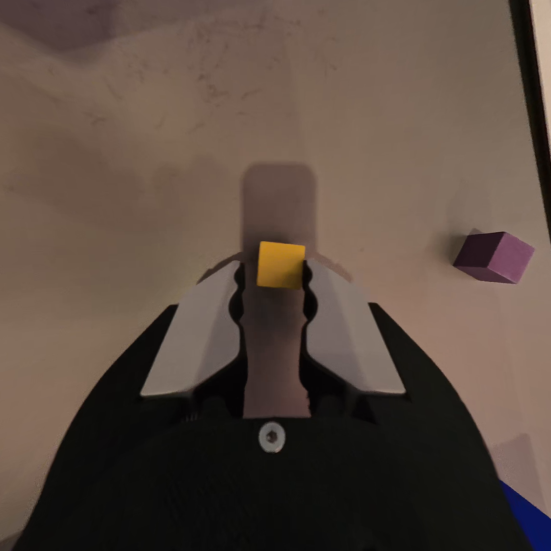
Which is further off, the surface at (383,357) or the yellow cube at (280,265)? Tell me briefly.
My answer is the yellow cube at (280,265).
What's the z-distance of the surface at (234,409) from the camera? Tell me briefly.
The camera is 15.6 cm from the surface at (234,409).
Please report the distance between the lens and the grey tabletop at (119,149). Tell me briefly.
I'd estimate 13.9 cm.
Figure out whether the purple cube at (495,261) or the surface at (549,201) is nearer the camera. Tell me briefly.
Looks like the purple cube at (495,261).
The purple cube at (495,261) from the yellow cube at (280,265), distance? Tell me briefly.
They're about 13.2 cm apart.
